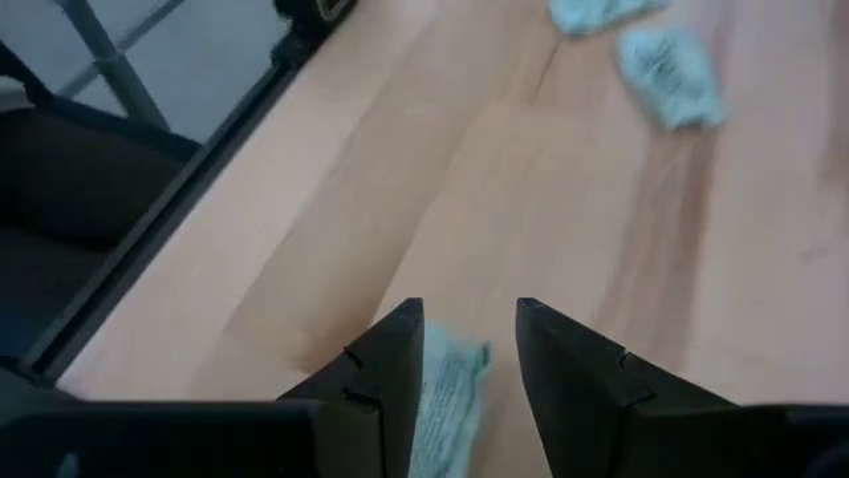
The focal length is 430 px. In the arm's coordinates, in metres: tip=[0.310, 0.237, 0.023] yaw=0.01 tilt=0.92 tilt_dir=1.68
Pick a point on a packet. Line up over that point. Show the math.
Packet: pixel (449, 389)
Going straight down, the gripper lands at: (472, 346)
Gap right in the image ≈ -0.008 m
Gap up in the image ≈ -0.012 m
Image right, in the arm's axes = (cos(yaw), sin(yaw)) = (cos(0.01), sin(0.01)) = (1.000, 0.010)
Image up, in the arm's axes = (-sin(yaw), cos(yaw)) = (-0.010, 1.000)
Move = gap right × image right + gap up × image up = -0.008 × (1.000, 0.010) + (-0.012) × (-0.010, 1.000) = (-0.008, -0.012) m
Target = tip + move = (0.310, 0.237) + (-0.008, -0.012) = (0.302, 0.225) m
Length of the move = √((-0.008)² + (-0.012)²) = 0.014 m
Lined up before the move (within 0.02 m)? 0.014 < 0.02, so yes
